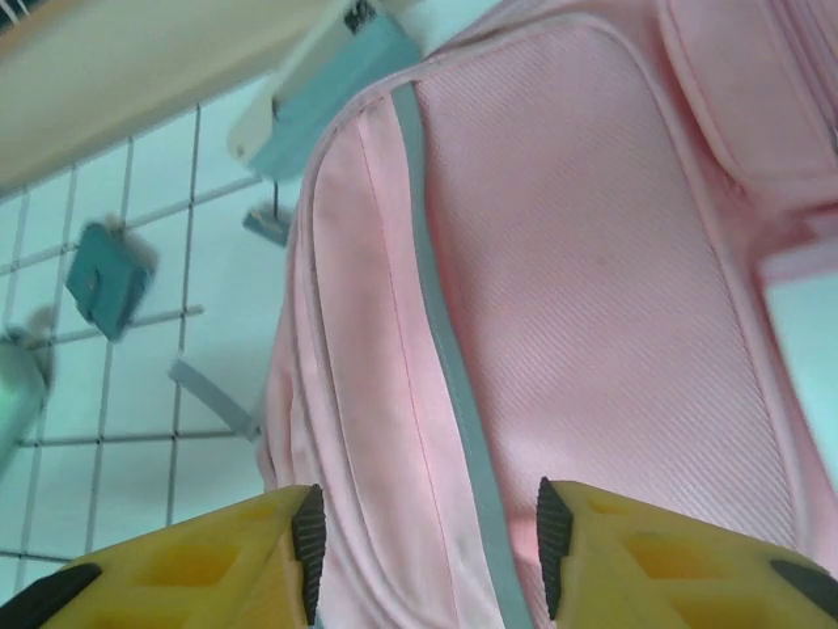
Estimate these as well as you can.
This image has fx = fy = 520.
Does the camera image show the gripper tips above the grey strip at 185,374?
no

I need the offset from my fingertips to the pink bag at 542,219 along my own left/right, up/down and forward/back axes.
right by 5.0cm; up by 1.3cm; forward by 14.6cm

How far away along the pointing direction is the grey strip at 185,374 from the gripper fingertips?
27.3cm

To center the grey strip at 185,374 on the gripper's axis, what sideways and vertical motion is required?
left by 18.6cm; down by 14.5cm

